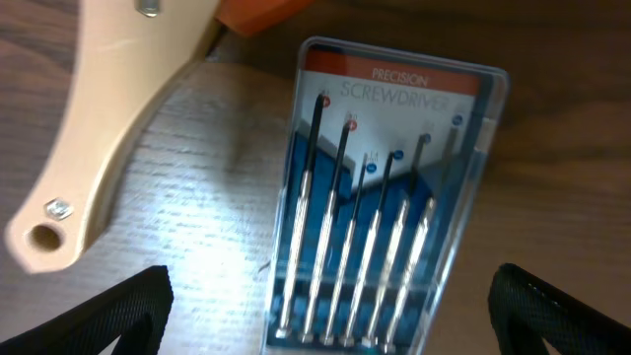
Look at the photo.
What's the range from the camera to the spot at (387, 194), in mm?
around 128 mm
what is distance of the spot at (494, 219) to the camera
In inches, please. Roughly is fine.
around 6 in
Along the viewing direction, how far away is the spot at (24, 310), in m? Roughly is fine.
around 0.14 m
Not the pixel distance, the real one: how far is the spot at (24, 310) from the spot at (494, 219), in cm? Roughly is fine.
around 21 cm
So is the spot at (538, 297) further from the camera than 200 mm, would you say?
no
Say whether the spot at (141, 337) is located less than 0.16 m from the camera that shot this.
yes
